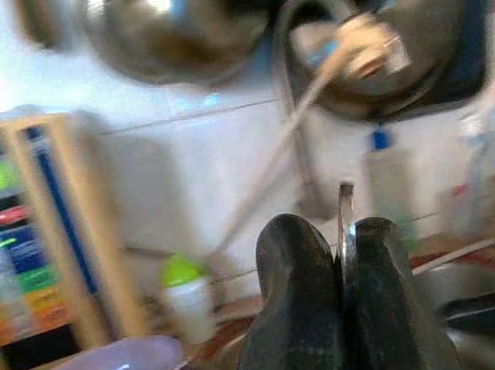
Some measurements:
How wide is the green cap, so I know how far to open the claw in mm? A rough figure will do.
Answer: approximately 40 mm
